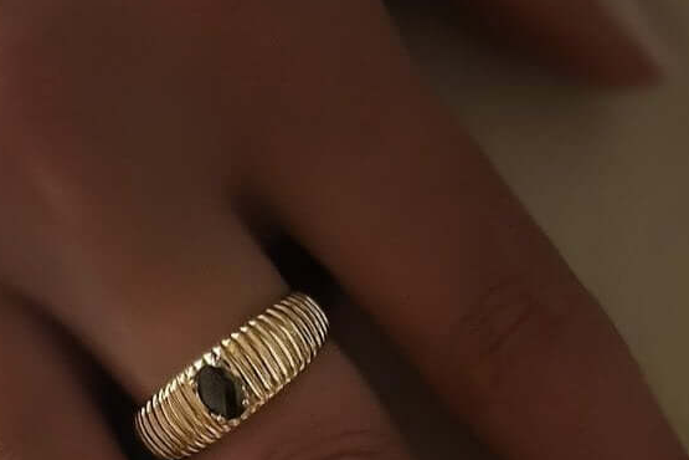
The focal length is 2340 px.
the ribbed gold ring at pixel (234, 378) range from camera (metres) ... 0.21
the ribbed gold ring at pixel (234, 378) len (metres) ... 0.02
